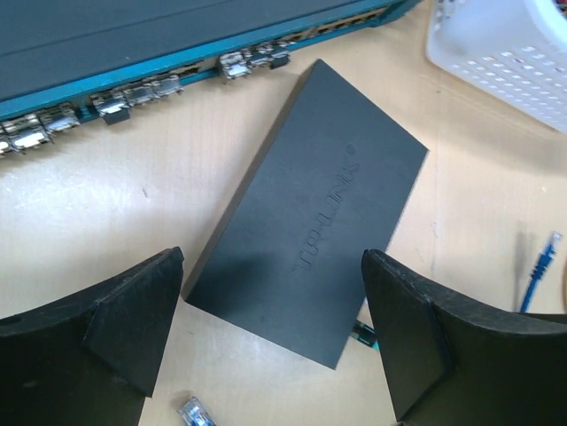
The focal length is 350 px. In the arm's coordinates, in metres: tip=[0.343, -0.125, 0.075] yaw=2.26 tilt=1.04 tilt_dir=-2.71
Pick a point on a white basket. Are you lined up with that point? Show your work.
White basket: pixel (505, 46)
Where the gripper would land, going straight down: (246, 254)
Offset right in the picture: about 0.145 m
Offset up in the picture: about 0.124 m
Picture right, in the arm's axes = (cos(yaw), sin(yaw)) = (cos(2.26), sin(2.26)) = (-0.636, 0.772)
Picture up, in the arm's axes = (-sin(yaw), cos(yaw)) = (-0.772, -0.636)
Move = offset right * picture right + offset up * picture up = 0.145 * (-0.636, 0.772) + 0.124 * (-0.772, -0.636) = (-0.188, 0.033) m
New position = tip + move = (0.343, -0.125) + (-0.188, 0.033) = (0.155, -0.092) m
Length of the move = sqrt((-0.188)^2 + 0.033^2) = 0.191 m
Lined up (within 0.02 m)? 0.191 >= 0.02, so no
